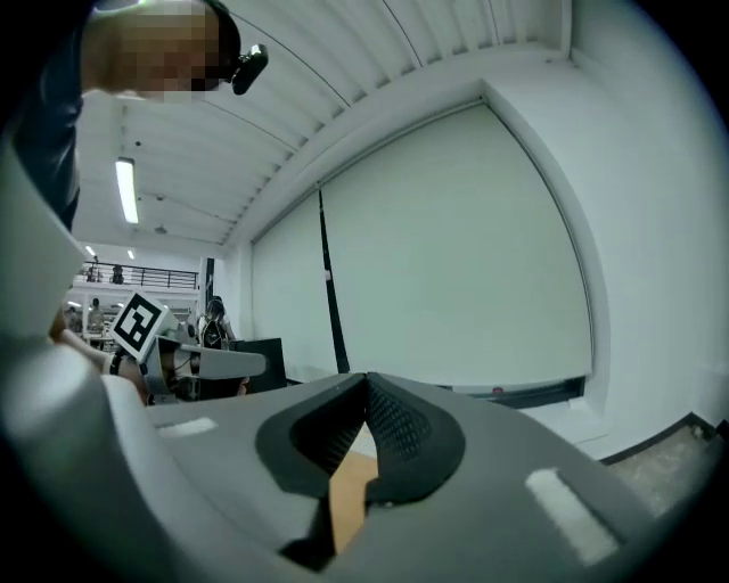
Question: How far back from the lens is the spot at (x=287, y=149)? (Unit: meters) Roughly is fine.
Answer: 1.43 meters

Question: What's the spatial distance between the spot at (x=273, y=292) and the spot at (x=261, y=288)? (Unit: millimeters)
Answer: 406 millimeters

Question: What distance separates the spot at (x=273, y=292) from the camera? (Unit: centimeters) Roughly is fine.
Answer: 203 centimeters

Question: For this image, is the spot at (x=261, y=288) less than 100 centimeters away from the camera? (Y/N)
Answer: N

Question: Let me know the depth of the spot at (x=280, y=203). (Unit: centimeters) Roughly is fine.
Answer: 186 centimeters

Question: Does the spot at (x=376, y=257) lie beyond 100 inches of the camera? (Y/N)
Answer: N

